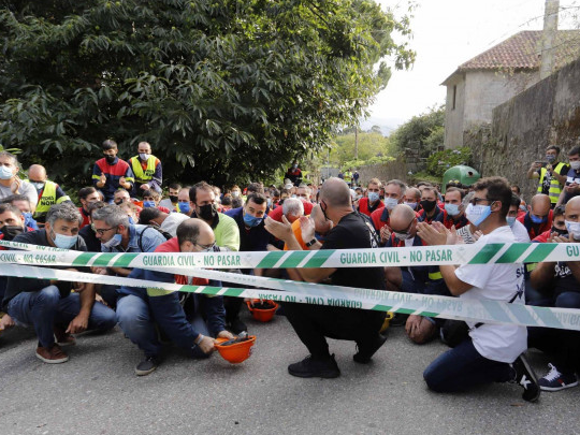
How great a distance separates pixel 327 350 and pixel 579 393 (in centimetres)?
175

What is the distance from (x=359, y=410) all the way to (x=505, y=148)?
12716 mm

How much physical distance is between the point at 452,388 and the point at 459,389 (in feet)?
0.16

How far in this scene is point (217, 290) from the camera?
130 inches

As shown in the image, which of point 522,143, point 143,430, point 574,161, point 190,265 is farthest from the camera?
point 522,143

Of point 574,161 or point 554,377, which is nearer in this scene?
point 554,377

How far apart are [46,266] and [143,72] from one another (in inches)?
232

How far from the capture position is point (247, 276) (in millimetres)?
3240

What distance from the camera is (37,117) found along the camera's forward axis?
7.77 m

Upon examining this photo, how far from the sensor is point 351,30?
34.1 feet

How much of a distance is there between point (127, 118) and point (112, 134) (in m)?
0.83

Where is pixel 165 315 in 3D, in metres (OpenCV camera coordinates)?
(-0.97, 0.77, 3.31)

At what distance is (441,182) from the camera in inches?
707

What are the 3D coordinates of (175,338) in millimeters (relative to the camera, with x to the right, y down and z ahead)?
(-914, 970, 3370)

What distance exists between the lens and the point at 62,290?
3671 millimetres

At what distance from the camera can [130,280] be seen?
3314 mm

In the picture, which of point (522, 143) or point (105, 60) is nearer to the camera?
point (105, 60)

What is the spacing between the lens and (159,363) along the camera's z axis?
3.42 m

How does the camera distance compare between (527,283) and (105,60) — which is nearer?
(527,283)

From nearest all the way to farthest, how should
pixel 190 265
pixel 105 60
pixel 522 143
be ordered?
pixel 190 265, pixel 105 60, pixel 522 143

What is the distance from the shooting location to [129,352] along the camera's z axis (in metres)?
3.65

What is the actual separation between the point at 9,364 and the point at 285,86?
7736mm

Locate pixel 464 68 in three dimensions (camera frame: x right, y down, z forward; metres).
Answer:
(8.92, -7.63, 21.32)
